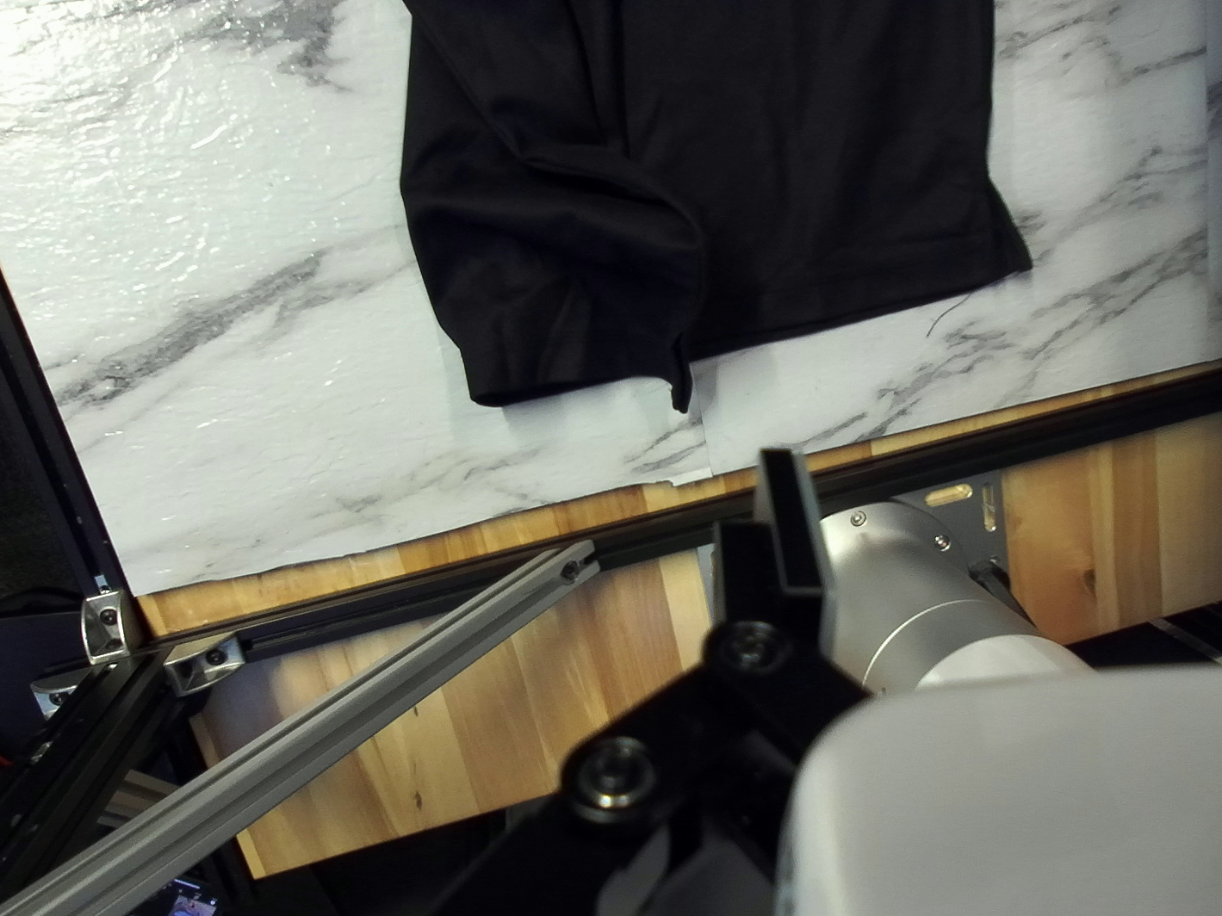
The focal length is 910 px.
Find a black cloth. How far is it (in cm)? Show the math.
Location: (724, 211)
Endpoints: (405, 204), (1002, 204)
Size in the image = 1002 − 405 = 597 px
True size ≈ 30.7 cm
Distance from the camera = focal length × true size ÷ size in the image = 910 × 30.7 ÷ 597 = 46.8 cm
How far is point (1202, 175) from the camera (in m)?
0.507
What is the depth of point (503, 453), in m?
0.479
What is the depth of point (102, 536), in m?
0.457
